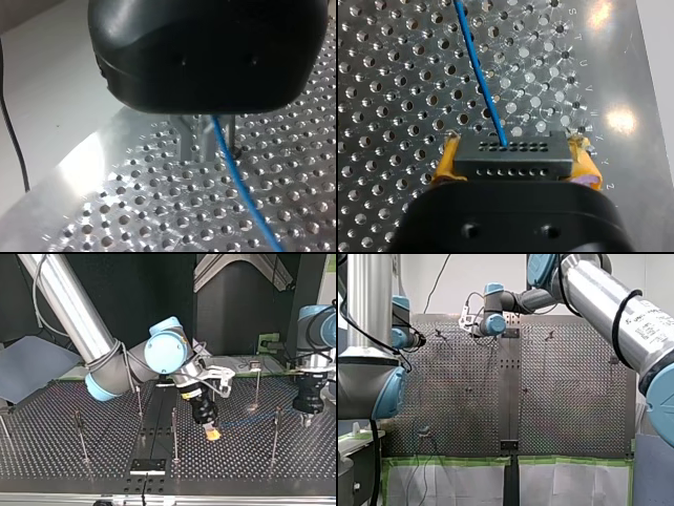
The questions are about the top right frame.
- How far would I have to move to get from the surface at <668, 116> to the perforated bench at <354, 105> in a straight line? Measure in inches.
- 10.2 inches
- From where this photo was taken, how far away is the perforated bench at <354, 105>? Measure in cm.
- 26.0 centimeters
